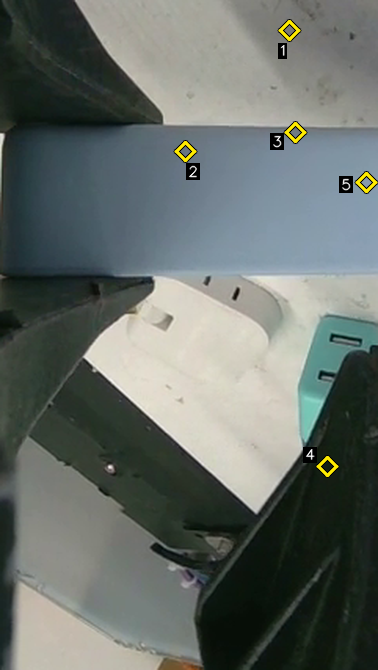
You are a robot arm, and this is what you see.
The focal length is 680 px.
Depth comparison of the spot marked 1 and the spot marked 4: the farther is the spot marked 1.
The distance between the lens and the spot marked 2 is 115mm.
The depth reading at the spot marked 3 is 116mm.
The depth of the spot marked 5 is 116mm.
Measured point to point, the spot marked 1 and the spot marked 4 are 116mm apart.
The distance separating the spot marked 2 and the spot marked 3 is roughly 20mm.
